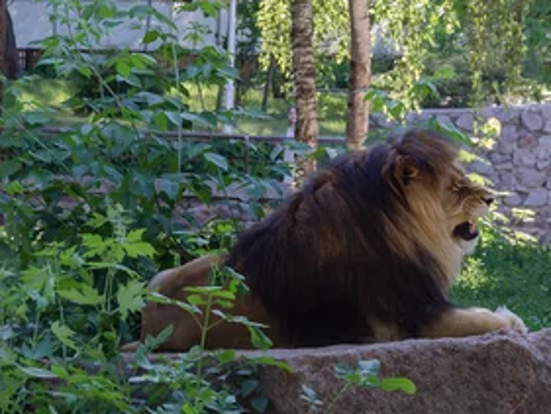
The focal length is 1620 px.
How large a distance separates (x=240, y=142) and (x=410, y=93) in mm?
880

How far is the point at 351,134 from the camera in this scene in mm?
16240

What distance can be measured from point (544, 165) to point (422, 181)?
18255 millimetres

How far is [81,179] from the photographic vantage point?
725cm

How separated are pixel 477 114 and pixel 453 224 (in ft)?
50.2

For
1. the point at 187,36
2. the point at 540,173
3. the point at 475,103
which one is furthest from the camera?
the point at 540,173

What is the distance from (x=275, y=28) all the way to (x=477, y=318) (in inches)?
464

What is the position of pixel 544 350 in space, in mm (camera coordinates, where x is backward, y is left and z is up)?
(-5708, -936, -500)

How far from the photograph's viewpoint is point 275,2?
17326mm

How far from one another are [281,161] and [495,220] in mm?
13266

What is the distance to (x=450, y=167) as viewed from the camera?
617cm

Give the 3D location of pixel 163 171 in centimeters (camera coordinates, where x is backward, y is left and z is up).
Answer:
(-693, 48, 15)

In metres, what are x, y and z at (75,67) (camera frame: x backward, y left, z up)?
(-6.98, 0.87, 0.60)

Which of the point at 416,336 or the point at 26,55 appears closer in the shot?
the point at 416,336

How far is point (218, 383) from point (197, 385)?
1.12ft

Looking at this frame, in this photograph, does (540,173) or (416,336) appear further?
(540,173)

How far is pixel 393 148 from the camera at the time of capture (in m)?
6.24

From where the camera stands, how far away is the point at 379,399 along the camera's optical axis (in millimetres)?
5272

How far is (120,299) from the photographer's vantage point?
496cm

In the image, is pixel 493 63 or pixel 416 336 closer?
pixel 416 336

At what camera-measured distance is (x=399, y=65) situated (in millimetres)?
17162

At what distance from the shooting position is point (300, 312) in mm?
6065

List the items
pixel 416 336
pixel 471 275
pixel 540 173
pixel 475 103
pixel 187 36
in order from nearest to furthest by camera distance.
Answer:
pixel 416 336 < pixel 187 36 < pixel 471 275 < pixel 475 103 < pixel 540 173
